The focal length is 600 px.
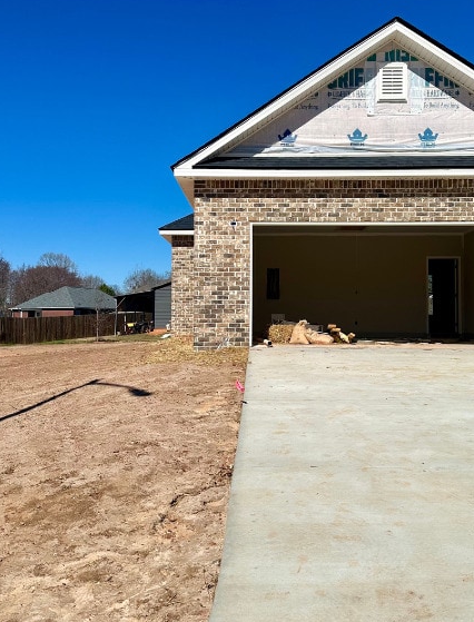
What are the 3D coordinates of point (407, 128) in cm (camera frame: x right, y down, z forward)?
(377, -403, 1289)

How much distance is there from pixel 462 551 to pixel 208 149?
34.2 ft

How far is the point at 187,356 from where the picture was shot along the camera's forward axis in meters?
11.9

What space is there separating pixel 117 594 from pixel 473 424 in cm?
418

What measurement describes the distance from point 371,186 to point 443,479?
8.91 meters

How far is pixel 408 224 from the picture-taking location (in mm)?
12438

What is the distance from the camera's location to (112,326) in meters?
40.6

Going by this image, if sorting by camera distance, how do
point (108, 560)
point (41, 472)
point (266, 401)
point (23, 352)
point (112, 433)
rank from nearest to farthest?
point (108, 560) → point (41, 472) → point (112, 433) → point (266, 401) → point (23, 352)

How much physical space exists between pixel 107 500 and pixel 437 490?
2.39 m

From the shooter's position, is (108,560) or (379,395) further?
(379,395)

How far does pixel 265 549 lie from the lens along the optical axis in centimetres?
346

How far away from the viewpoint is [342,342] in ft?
46.9

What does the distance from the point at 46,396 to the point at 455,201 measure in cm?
889

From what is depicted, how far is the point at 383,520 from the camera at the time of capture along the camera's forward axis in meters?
3.81

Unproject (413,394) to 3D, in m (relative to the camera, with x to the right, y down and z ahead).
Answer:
(2.25, 1.06, 7.58)

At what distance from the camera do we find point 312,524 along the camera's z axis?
3.78 m

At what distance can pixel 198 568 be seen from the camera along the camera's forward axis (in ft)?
11.1

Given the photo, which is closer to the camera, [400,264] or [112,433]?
[112,433]

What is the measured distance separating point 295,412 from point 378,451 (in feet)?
5.25

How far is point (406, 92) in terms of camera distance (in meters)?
12.9

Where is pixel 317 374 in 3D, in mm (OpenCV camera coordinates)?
(1262, 983, 9297)

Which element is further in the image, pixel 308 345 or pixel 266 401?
pixel 308 345

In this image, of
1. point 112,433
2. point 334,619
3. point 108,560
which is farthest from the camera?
point 112,433
